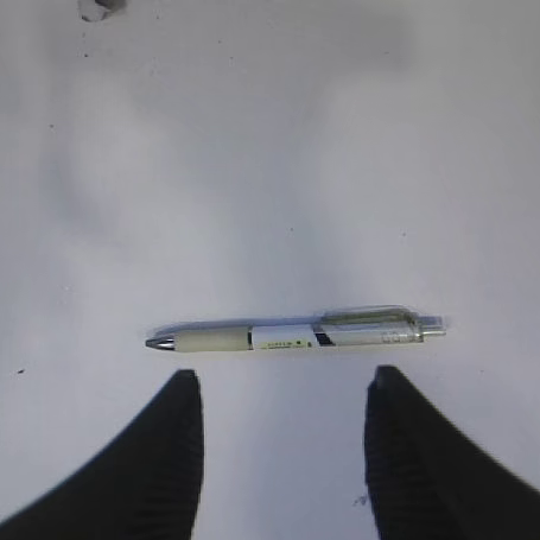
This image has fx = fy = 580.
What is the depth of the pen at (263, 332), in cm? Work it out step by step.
Physical span ≈ 14.7 cm
Edges: (150, 338), (443, 323)
Apparent span = √((443 - 150)² + (338 - 323)²) = 293 px
Distance = focal length · physical span / apparent span = 580 · 14.7 / 293 = 29.1 cm
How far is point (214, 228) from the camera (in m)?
0.289
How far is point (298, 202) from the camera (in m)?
0.282
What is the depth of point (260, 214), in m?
0.285
